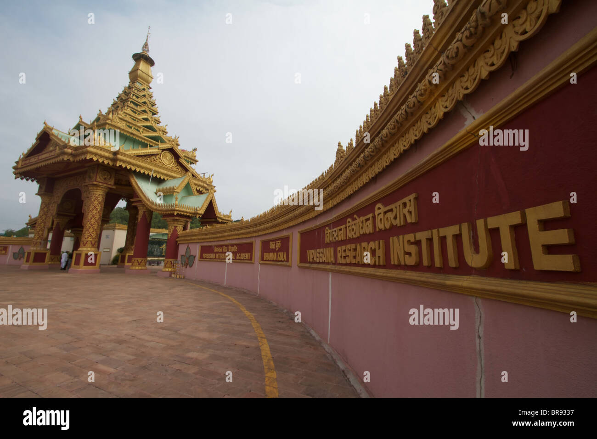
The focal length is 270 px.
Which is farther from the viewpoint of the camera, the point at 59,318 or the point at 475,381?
the point at 59,318

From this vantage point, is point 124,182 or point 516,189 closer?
point 516,189

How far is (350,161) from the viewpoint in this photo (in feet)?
13.0

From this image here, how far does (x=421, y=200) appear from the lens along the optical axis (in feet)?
7.20

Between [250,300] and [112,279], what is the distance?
8.57 m

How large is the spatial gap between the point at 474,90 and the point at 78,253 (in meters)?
19.2

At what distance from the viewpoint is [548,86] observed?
1240mm

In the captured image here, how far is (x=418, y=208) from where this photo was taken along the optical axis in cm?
223

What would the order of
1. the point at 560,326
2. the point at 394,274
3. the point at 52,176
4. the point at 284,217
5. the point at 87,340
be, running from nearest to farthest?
the point at 560,326
the point at 394,274
the point at 87,340
the point at 284,217
the point at 52,176

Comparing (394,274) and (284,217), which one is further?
(284,217)

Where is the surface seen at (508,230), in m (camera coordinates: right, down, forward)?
(1.07, 0.06, 1.38)

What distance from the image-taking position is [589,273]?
3.51 feet

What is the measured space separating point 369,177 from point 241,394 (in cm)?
267

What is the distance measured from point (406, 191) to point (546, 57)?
1286mm

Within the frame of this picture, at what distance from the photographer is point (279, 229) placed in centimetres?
785

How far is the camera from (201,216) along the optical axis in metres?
18.0

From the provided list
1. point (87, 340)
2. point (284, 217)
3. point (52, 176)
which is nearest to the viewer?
point (87, 340)

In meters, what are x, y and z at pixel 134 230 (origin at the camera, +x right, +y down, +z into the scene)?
(-12.71, 0.84, 21.02)

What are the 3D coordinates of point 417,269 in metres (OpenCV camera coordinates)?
(0.96, 0.40, 2.19)

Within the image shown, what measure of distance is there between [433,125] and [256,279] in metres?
8.43

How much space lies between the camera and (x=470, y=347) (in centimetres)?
159

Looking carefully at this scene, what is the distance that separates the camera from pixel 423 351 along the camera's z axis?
2006 millimetres
